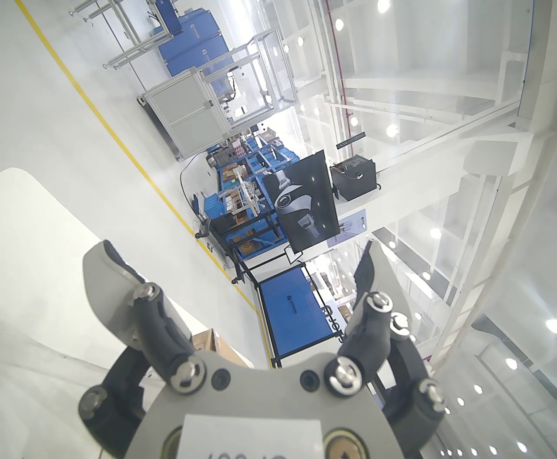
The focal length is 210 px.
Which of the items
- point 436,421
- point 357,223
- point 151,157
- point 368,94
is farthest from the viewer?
point 368,94

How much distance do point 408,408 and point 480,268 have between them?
5.226 metres

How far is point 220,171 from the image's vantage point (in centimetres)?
498.0

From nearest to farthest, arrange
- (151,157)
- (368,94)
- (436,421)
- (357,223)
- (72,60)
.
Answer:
1. (436,421)
2. (72,60)
3. (151,157)
4. (357,223)
5. (368,94)

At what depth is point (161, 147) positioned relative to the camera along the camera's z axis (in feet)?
8.468

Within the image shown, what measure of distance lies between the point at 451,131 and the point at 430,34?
5.653 feet

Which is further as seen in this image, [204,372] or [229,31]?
[229,31]

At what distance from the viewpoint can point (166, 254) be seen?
5.912 feet

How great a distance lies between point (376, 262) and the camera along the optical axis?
0.348 feet

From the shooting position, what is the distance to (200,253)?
2.490 m

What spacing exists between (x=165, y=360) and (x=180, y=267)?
2.038 m

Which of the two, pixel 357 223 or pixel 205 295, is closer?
pixel 205 295

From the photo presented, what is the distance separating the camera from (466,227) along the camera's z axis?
374.1 centimetres

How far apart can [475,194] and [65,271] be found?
16.066ft

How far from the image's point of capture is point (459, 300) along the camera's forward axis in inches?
167.45

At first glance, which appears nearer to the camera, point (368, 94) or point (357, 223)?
point (357, 223)

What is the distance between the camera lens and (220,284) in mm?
2619

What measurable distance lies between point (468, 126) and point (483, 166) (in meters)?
0.598

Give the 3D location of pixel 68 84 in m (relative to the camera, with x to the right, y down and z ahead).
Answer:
(-1.453, -1.079, 1.368)

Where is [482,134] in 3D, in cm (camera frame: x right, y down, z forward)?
(293.7, -133.1, 259.7)

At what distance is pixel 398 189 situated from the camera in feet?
10.050

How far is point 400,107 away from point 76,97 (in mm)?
4936

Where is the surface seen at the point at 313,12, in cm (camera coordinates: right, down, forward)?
(101.7, -484.8, 425.8)
